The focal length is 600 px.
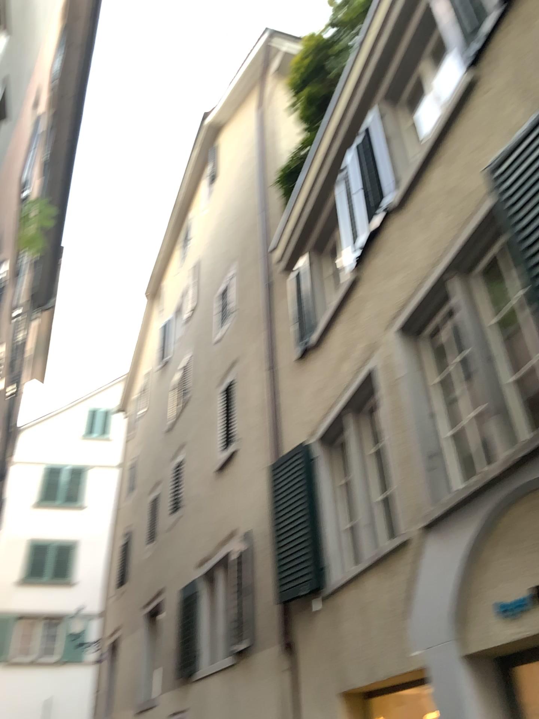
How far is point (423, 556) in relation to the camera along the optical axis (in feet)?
14.0

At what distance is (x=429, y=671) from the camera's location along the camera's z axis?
13.4 feet

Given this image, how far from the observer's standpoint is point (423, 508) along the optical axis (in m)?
4.45

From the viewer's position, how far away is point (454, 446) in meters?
4.37

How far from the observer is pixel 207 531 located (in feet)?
13.7

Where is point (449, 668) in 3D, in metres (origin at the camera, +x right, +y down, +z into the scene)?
(1.15, 2.00, 3.87)

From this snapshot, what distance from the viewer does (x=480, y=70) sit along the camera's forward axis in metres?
4.43

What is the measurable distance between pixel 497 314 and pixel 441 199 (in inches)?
45.5

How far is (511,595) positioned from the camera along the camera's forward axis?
337 cm

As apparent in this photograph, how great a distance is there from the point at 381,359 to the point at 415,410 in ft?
1.76

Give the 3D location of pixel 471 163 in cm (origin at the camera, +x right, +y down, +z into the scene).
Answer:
(143, -139, 430)

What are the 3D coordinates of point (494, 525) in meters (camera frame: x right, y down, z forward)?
(1.34, 1.01, 3.62)

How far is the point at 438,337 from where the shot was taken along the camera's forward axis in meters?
4.71

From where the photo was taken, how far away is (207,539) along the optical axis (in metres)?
4.08
